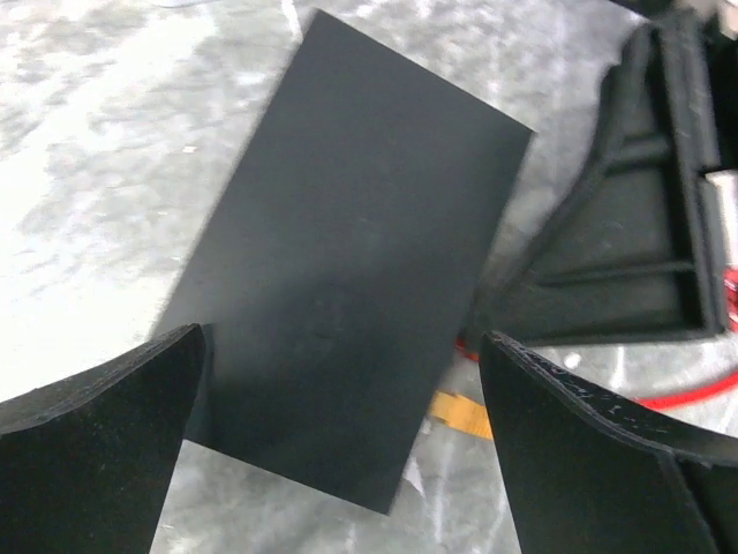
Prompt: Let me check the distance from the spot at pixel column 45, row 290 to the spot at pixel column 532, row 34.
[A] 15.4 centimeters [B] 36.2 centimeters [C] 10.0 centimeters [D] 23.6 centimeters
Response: D

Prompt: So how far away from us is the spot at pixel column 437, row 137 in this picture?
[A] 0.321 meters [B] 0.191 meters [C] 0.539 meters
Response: B

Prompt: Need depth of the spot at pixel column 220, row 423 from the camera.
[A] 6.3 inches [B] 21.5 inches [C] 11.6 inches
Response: A

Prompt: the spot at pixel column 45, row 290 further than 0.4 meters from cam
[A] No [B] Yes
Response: A

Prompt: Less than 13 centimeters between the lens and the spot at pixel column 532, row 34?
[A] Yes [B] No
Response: B

